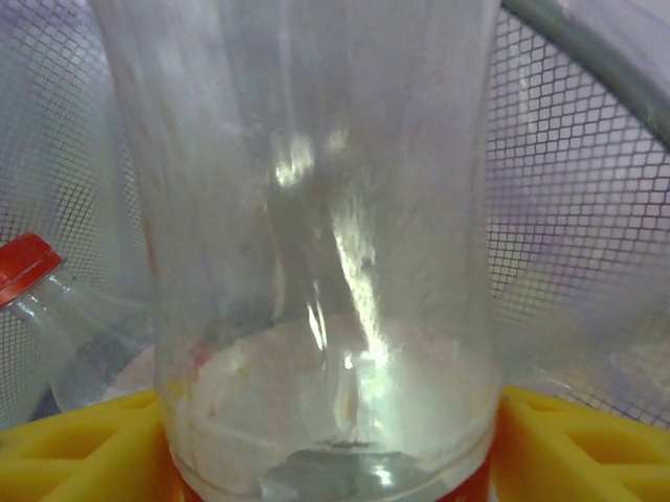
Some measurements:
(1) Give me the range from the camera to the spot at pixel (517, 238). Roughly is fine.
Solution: 0.14 metres.
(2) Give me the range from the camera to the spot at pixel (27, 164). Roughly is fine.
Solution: 0.15 metres.
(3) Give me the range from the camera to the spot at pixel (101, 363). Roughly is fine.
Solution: 0.18 metres.
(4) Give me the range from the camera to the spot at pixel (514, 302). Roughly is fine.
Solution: 0.15 metres.
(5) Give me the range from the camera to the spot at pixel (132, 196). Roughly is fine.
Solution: 0.20 metres.
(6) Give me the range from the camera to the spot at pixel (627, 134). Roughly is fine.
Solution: 0.11 metres.
